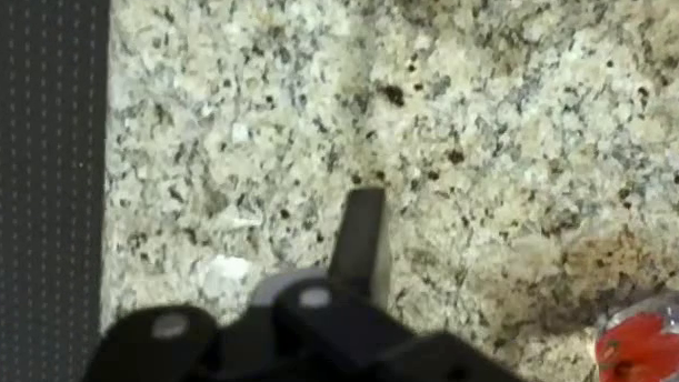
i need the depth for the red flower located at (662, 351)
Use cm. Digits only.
35.2
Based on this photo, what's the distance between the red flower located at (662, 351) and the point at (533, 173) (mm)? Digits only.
99
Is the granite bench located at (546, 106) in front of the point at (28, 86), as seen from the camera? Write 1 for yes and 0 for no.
1
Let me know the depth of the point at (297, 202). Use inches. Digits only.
16.1
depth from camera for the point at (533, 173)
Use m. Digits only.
0.377
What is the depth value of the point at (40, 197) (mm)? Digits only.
1497
